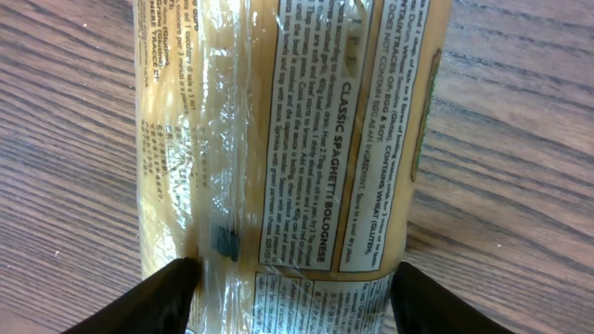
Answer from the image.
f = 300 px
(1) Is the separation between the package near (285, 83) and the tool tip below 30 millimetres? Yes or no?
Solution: No.
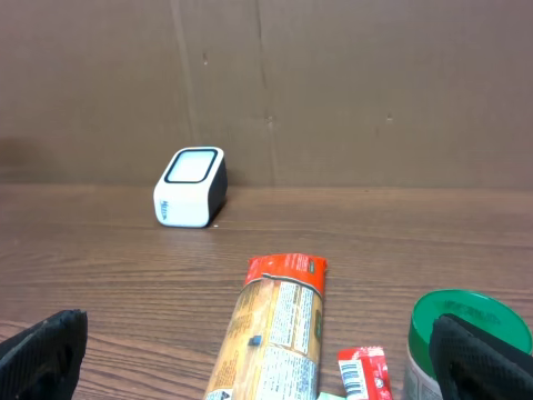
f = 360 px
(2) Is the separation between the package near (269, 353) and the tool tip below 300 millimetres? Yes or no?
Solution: Yes.
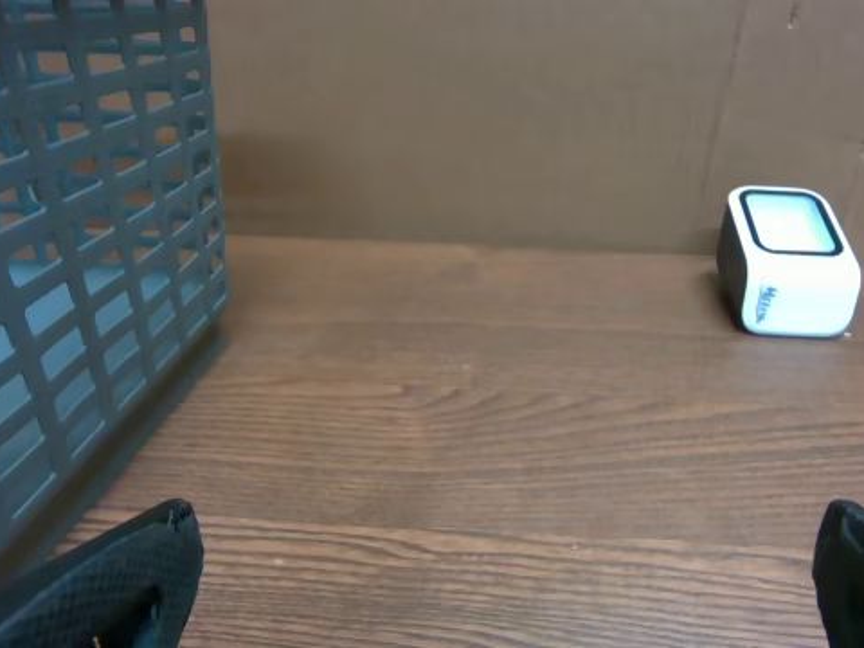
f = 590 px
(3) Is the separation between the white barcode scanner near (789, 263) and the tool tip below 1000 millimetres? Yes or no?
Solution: Yes.
